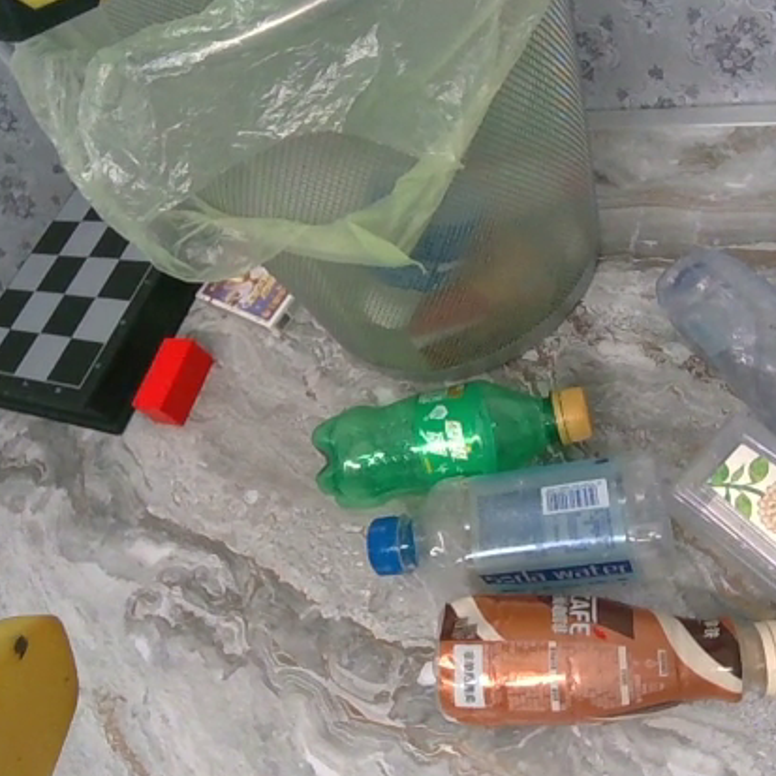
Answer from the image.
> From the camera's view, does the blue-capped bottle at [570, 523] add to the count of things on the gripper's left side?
no
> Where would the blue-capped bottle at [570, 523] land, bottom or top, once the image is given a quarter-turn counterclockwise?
top
